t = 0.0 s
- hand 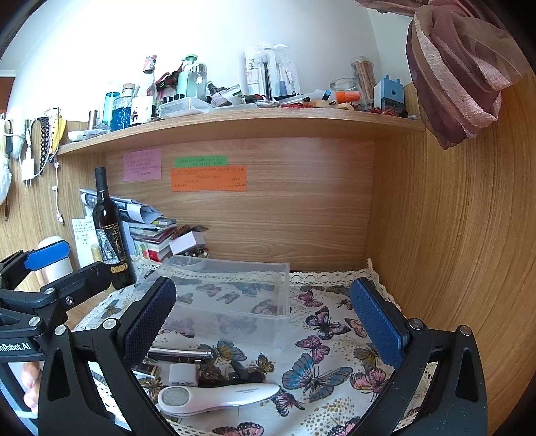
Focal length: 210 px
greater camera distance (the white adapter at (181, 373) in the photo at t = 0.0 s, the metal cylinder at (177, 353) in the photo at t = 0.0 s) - the metal cylinder
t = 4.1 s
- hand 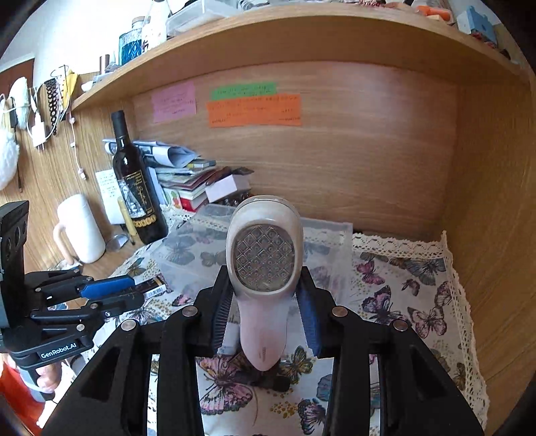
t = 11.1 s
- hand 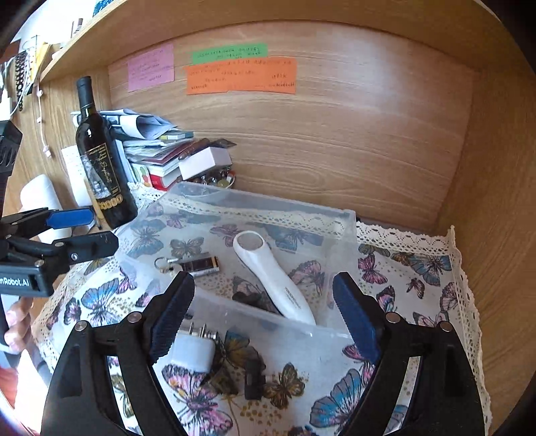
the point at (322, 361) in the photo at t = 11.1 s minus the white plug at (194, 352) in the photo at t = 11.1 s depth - 2.2 centimetres
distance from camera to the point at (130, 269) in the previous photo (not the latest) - 32.9 centimetres
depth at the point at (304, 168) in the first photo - 46.9 centimetres
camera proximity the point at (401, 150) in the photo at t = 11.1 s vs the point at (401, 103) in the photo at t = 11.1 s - the point at (401, 103) in the photo at t = 11.1 s
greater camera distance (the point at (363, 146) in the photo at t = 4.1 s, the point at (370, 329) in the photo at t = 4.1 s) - the point at (363, 146) in the photo at t = 4.1 s
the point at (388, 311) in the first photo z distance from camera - 7.0 centimetres
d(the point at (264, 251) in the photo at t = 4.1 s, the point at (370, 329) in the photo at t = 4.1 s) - 5.9 centimetres
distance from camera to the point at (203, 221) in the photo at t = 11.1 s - 33.6 centimetres
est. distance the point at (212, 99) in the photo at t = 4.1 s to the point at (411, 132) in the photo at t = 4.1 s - 40.7 centimetres
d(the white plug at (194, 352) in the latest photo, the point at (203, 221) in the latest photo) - 22.7 centimetres
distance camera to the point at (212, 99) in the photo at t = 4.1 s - 38.0 centimetres
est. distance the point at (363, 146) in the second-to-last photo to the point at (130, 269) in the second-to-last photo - 49.8 centimetres
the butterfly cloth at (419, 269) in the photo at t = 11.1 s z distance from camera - 24.7 centimetres
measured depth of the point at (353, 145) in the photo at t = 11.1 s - 30.2 centimetres
